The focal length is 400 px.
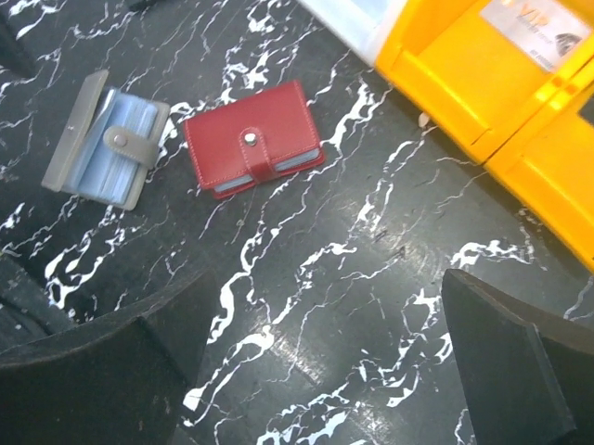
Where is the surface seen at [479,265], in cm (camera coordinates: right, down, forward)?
(14.9, 3.5, 31.5)

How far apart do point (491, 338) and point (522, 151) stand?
0.22m

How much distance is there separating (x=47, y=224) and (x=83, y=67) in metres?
0.16

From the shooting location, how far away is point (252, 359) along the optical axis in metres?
0.34

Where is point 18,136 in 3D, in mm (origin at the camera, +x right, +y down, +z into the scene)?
(-270, -83, 415)

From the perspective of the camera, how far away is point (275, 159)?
0.33 metres

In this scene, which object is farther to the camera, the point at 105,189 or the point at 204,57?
the point at 204,57

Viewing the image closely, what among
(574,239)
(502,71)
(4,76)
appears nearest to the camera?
(574,239)

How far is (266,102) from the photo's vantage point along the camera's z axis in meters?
0.34

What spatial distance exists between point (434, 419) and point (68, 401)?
0.30 metres

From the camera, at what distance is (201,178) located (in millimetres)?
335

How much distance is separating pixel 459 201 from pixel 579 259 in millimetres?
98

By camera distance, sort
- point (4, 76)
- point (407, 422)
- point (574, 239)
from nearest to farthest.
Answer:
1. point (574, 239)
2. point (407, 422)
3. point (4, 76)

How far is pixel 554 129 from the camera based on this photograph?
31.6cm

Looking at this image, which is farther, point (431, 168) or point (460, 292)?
point (431, 168)

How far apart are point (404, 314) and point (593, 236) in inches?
5.88

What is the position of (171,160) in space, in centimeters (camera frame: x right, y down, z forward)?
(-11.4, -5.7, 38.1)

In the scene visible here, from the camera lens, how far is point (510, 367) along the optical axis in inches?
3.43

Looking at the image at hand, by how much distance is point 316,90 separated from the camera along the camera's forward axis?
1.199 ft

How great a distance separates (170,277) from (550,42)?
1.279ft

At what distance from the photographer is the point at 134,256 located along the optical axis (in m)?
0.37

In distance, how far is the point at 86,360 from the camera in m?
0.08

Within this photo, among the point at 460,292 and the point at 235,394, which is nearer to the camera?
the point at 460,292
